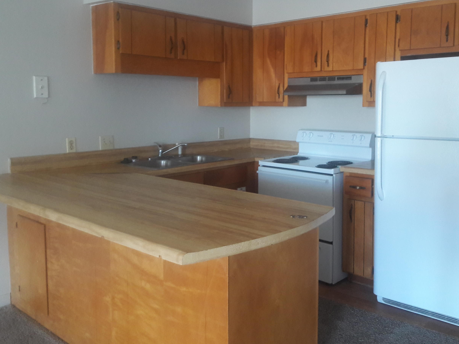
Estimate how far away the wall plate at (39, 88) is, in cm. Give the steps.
Opposite edges: (40, 76), (40, 97)
Real size ~ 15.4 cm
Apparent size = 97 - 76 = 21 px
Focal length ~ 460 px
Distance = focal length * real size / apparent size = 460 * 15.4 / 21 = 337.3 cm
